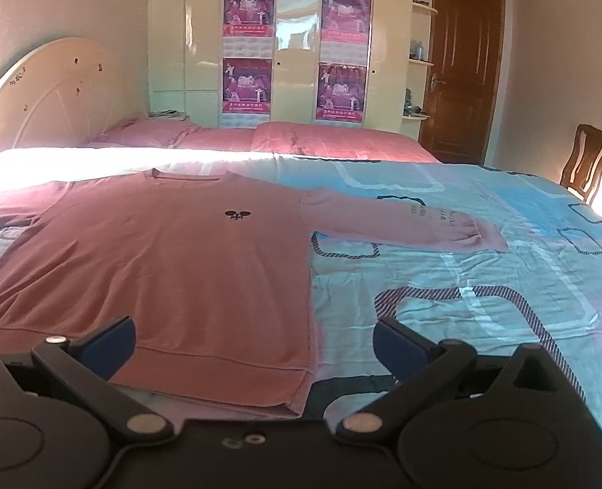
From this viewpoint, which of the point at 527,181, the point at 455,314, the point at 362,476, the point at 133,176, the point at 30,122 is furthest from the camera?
the point at 30,122

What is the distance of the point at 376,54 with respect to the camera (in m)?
2.512

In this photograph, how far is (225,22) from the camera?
7.633 feet

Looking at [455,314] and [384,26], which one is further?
[384,26]

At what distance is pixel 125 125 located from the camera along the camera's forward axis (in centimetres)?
196.3

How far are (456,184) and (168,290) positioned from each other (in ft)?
2.269

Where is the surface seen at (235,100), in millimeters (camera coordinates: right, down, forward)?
(-484, -1099, 2626)

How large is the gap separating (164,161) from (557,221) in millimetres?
915

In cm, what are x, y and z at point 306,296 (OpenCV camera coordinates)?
(0.7, 5.9, 41.6)

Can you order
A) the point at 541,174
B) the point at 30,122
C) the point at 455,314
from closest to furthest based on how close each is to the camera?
the point at 455,314, the point at 30,122, the point at 541,174

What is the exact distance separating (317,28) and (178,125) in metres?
1.265

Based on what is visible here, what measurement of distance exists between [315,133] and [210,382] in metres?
1.869

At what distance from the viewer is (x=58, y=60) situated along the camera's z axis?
1.223m

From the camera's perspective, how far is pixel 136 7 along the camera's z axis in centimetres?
200.0

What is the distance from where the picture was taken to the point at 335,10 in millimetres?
2319

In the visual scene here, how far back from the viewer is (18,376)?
0.228ft

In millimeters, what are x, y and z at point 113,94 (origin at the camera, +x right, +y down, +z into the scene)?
(-1091, -897, 1842)

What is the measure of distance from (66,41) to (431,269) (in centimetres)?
174.2

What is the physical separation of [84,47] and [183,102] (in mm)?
1199

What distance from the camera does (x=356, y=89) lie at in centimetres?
264.5

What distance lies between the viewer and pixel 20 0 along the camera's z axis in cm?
89.5

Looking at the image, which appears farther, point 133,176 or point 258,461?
point 133,176
